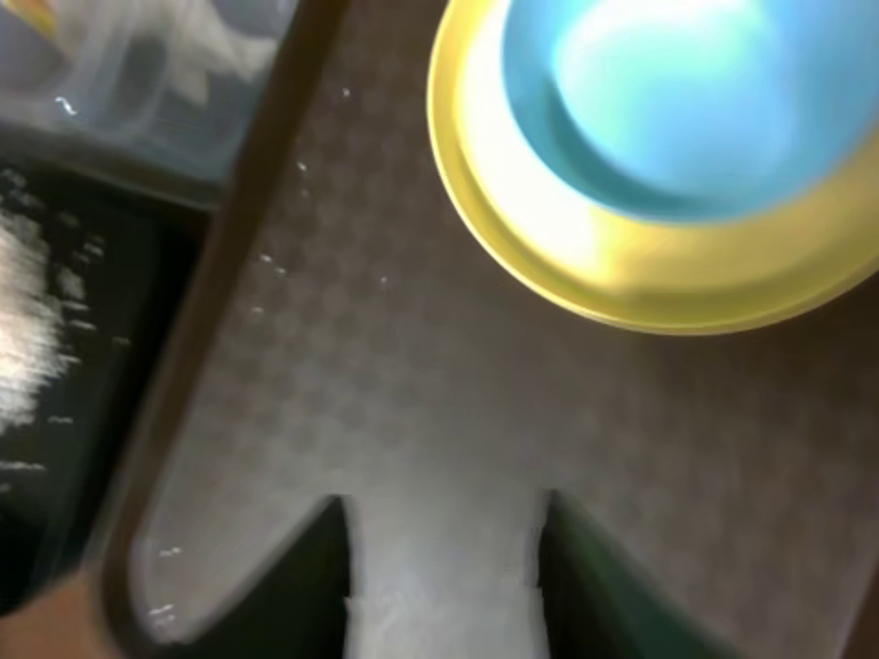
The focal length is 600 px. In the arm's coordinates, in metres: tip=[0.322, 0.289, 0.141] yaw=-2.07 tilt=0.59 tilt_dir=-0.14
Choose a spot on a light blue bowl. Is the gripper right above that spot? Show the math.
Light blue bowl: pixel (715, 92)
Where the gripper would land: (518, 456)
Error right in the image ≈ 0.077 m
Error up in the image ≈ 0.140 m
Image right, in the arm's axes = (cos(yaw), sin(yaw)) = (cos(-2.07), sin(-2.07)) = (-0.479, -0.878)
Image up, in the arm's axes = (-sin(yaw), cos(yaw)) = (0.878, -0.479)
Move = error right * image right + error up * image up = 0.077 * (-0.479, -0.878) + 0.140 * (0.878, -0.479) = (0.086, -0.135) m
Target = tip + move = (0.322, 0.289) + (0.086, -0.135) = (0.408, 0.154) m
Length of the move = sqrt(0.086^2 + (-0.135)^2) = 0.160 m
Lined up (within 0.02 m)? 0.160 >= 0.02, so no
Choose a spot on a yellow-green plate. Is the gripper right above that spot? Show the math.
Yellow-green plate: pixel (588, 275)
Where the gripper would land: (518, 456)
Error right in the image ≈ 0.029 m
Error up in the image ≈ 0.070 m
Image right, in the arm's axes = (cos(yaw), sin(yaw)) = (cos(-2.07), sin(-2.07)) = (-0.479, -0.878)
Image up, in the arm's axes = (-sin(yaw), cos(yaw)) = (0.878, -0.479)
Move = error right * image right + error up * image up = 0.029 * (-0.479, -0.878) + 0.070 * (0.878, -0.479) = (0.048, -0.059) m
Target = tip + move = (0.322, 0.289) + (0.048, -0.059) = (0.370, 0.230) m
Length of the move = sqrt(0.048^2 + (-0.059)^2) = 0.076 m
Lined up (within 0.02 m)? 0.076 >= 0.02, so no
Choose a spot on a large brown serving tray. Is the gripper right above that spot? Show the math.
Large brown serving tray: pixel (680, 421)
Where the gripper would land: (518, 456)
Error right in the image ≈ 0.062 m
Error up in the image ≈ 0.014 m
Image right, in the arm's axes = (cos(yaw), sin(yaw)) = (cos(-2.07), sin(-2.07)) = (-0.479, -0.878)
Image up, in the arm's axes = (-sin(yaw), cos(yaw)) = (0.878, -0.479)
Move = error right * image right + error up * image up = 0.062 * (-0.479, -0.878) + 0.014 * (0.878, -0.479) = (-0.017, -0.061) m
Target = tip + move = (0.322, 0.289) + (-0.017, -0.061) = (0.305, 0.228) m
Length of the move = sqrt((-0.017)^2 + (-0.061)^2) = 0.063 m
Lined up (within 0.02 m)? 0.063 >= 0.02, so no
